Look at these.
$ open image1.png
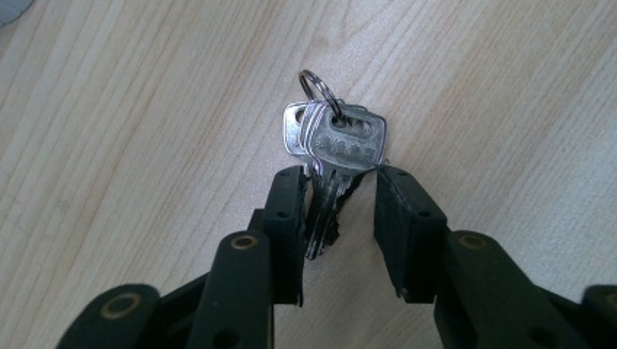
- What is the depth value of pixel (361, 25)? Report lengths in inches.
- about 4.4 inches
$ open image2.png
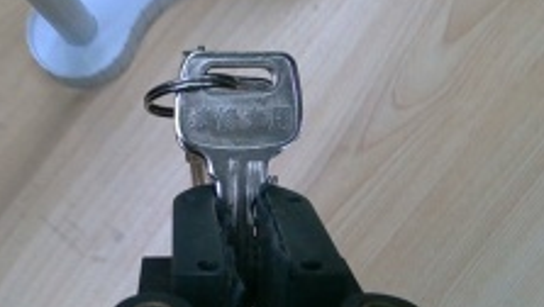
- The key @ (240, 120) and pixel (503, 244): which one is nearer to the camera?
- the key @ (240, 120)
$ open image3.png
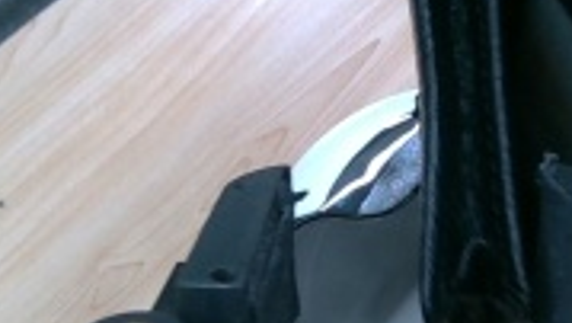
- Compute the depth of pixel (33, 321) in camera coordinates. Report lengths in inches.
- about 13.4 inches
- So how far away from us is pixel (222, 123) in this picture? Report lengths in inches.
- about 14.7 inches
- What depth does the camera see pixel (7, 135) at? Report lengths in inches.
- about 15.9 inches
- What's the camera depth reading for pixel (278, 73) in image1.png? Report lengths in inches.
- about 4.6 inches
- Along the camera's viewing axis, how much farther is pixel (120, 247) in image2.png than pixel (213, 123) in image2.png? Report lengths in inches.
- about 6.6 inches
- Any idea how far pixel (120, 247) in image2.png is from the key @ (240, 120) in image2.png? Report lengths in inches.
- about 7.5 inches
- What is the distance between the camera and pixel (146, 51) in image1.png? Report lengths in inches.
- about 5.0 inches
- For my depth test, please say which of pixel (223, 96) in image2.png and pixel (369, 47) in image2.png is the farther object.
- pixel (369, 47) in image2.png
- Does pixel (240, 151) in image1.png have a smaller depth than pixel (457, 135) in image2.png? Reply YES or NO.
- YES
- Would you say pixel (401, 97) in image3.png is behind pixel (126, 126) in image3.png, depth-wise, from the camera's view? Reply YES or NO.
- NO
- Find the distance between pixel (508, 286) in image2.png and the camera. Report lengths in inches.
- about 10.7 inches
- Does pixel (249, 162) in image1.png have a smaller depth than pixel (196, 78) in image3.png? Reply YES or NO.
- YES
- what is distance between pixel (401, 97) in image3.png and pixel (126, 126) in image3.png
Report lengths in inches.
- about 8.2 inches
